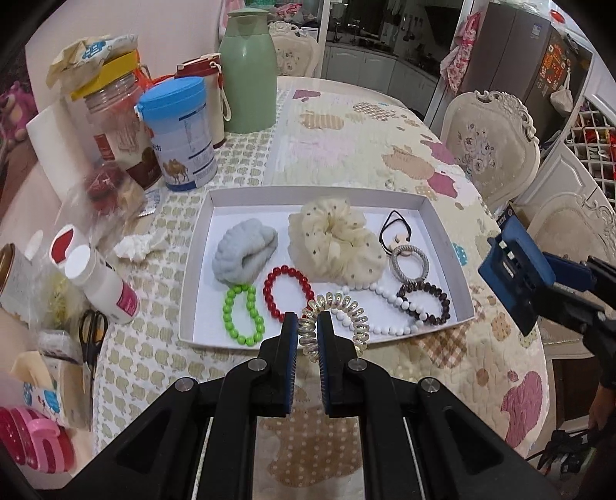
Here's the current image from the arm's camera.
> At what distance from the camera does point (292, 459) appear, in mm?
172 mm
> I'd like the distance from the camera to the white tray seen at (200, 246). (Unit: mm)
276 mm
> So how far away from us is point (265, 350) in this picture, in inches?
3.6 in
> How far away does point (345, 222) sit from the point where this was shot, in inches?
11.5 in
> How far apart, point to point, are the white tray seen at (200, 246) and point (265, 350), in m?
0.225 m
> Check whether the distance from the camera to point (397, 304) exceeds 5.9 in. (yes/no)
yes
